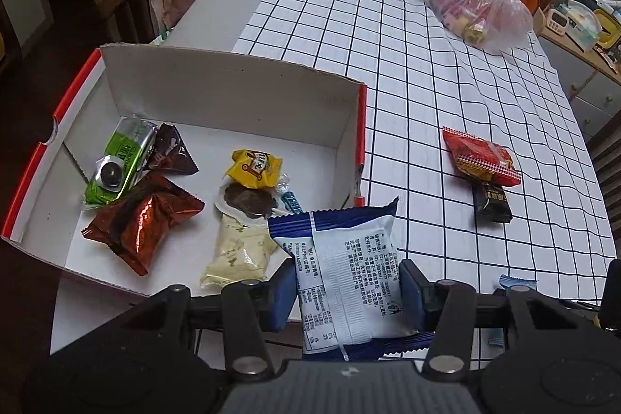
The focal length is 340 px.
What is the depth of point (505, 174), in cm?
38.0
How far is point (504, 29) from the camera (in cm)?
56.8
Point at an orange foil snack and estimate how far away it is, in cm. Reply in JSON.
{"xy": [477, 157], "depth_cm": 37.8}
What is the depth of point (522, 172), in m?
0.456
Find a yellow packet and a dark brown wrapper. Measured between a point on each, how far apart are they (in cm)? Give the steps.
Yellow packet: at (253, 169), depth ~ 31.3 cm
Dark brown wrapper: at (134, 222), depth ~ 23.3 cm
Gap across the image ~ 9.6 cm
Depth gap = 31.3 - 23.3 = 8.0 cm
Total distance = sqrt(gap across the image**2 + depth gap**2) = sqrt(9.6**2 + 8.0**2) = 12.5 cm
